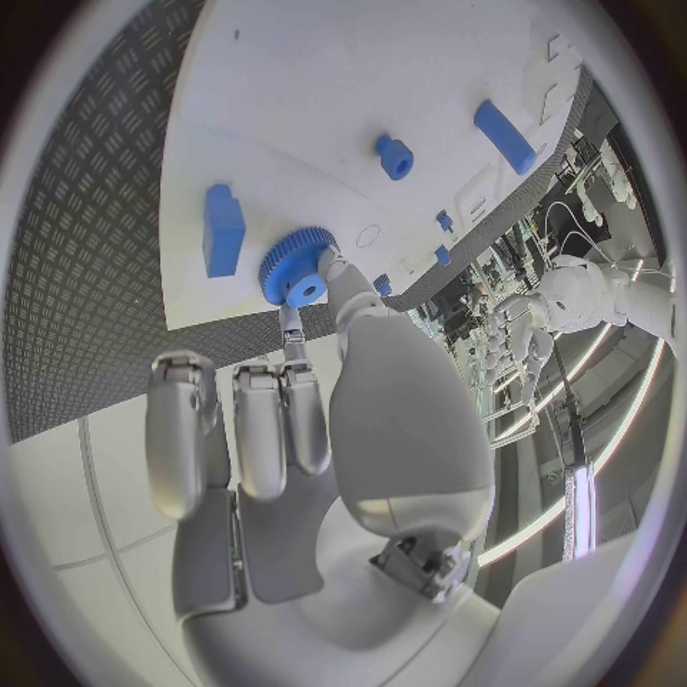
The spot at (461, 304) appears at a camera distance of 1.592 metres.
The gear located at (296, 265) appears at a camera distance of 0.118 metres.
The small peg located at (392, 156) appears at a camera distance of 0.066 metres.
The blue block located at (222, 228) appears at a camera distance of 0.056 metres.
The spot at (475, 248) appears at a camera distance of 0.434 metres.
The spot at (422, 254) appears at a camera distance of 0.263 metres.
